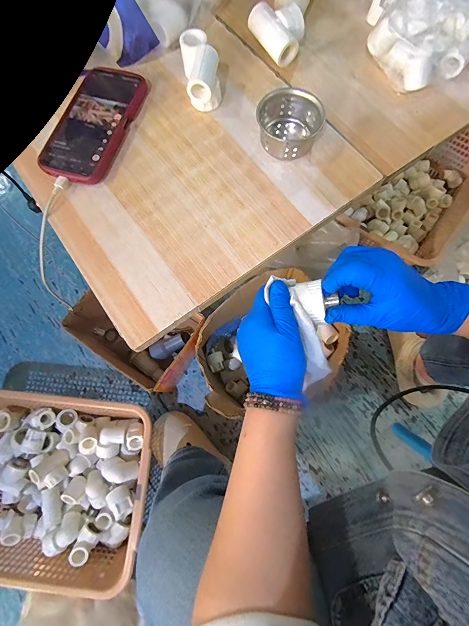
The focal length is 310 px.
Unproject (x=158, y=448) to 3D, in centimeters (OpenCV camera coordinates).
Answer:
(-16.5, 29.6, 67.0)

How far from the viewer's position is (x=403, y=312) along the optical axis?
29.0cm

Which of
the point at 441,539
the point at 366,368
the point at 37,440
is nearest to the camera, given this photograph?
the point at 441,539

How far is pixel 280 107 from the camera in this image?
1.217ft

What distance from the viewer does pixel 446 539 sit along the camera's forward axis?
16.5 cm

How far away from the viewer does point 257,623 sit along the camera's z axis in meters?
0.206

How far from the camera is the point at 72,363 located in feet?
2.594

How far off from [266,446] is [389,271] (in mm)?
195

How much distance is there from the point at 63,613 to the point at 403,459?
2.465 ft

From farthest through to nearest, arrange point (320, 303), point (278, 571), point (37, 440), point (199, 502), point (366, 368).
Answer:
1. point (366, 368)
2. point (37, 440)
3. point (199, 502)
4. point (320, 303)
5. point (278, 571)

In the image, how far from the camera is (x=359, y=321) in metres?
0.297

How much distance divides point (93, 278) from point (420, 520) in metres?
0.344

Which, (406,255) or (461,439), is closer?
(461,439)

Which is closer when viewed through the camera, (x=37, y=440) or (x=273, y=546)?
(x=273, y=546)

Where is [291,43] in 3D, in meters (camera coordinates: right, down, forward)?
(0.074, -0.347, 0.395)

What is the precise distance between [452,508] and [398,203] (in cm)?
83.0

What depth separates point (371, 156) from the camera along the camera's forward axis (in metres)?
0.370

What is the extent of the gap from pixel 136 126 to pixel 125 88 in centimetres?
7.6

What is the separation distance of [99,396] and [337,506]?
24.88 inches

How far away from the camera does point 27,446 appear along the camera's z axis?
25.68 inches

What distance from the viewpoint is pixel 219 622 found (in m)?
0.206

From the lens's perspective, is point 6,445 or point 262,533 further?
point 6,445

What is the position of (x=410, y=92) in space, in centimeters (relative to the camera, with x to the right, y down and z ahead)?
(22.7, -28.5, 39.6)
